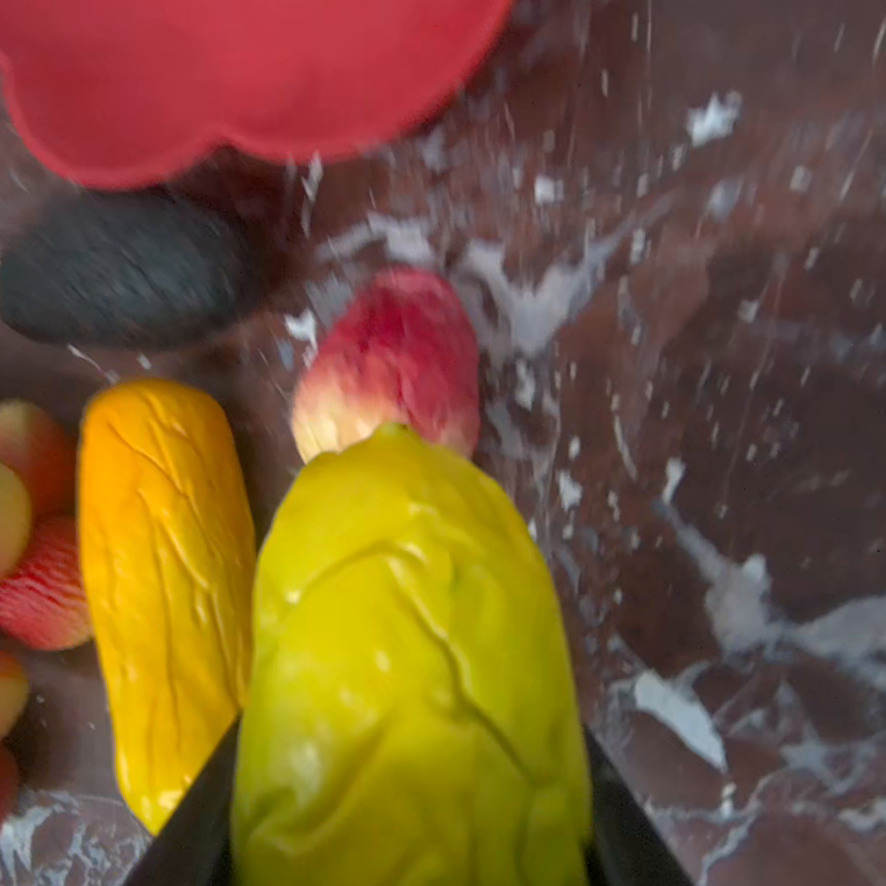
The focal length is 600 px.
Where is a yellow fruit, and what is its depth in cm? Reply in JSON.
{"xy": [412, 804], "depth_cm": 6.0}
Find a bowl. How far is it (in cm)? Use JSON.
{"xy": [263, 2], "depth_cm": 22.5}
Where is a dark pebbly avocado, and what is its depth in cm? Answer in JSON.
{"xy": [132, 269], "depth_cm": 17.2}
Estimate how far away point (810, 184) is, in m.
0.171
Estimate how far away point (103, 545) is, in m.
0.165
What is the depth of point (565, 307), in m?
0.184
